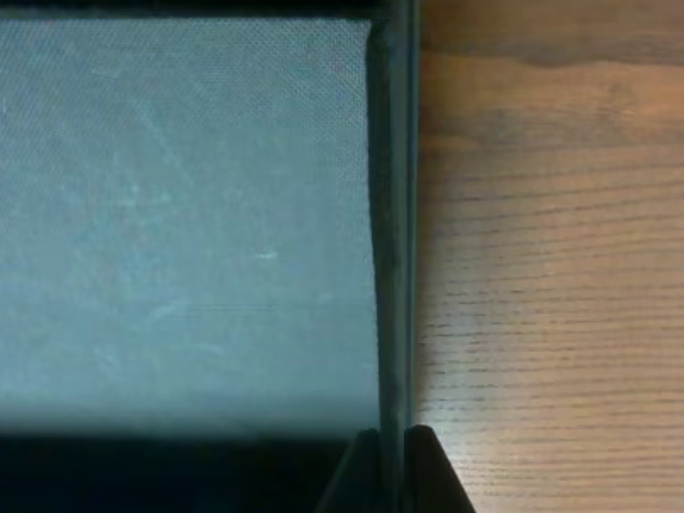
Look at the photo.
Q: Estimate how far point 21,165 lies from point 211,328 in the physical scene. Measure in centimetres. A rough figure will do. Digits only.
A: 7
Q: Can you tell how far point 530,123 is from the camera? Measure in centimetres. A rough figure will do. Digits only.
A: 14
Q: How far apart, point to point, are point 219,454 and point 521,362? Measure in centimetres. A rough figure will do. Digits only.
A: 11
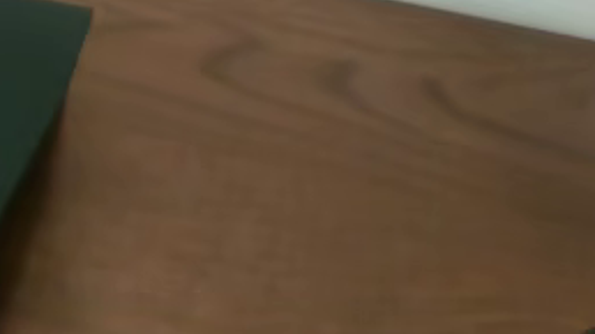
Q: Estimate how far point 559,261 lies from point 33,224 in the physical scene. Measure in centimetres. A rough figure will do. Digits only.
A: 36
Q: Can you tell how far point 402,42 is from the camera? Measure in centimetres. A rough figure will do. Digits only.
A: 60
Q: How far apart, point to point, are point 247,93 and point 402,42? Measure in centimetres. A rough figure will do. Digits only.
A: 13
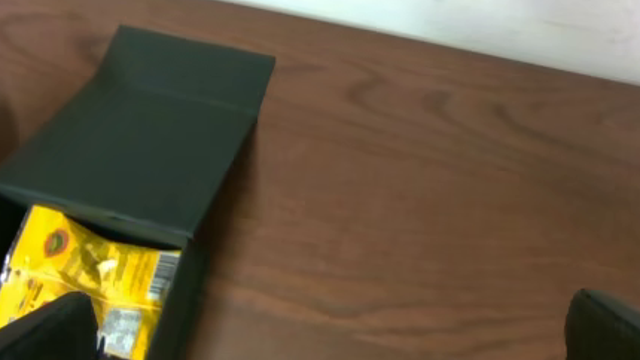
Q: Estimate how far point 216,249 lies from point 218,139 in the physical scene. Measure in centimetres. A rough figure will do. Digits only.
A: 11
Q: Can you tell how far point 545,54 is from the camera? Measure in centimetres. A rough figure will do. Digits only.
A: 57
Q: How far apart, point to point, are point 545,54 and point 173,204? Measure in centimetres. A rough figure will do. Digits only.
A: 46
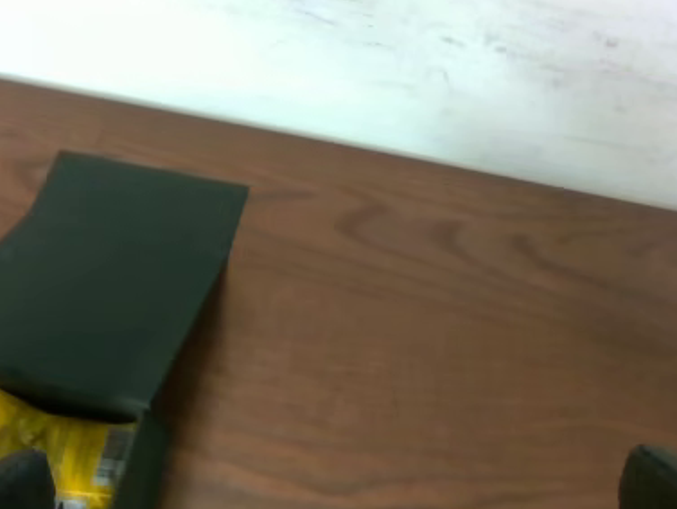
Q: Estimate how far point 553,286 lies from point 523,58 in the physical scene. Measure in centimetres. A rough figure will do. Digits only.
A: 21
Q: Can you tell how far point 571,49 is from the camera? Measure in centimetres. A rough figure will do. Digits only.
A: 48
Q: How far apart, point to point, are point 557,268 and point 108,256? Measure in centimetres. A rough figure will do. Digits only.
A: 42
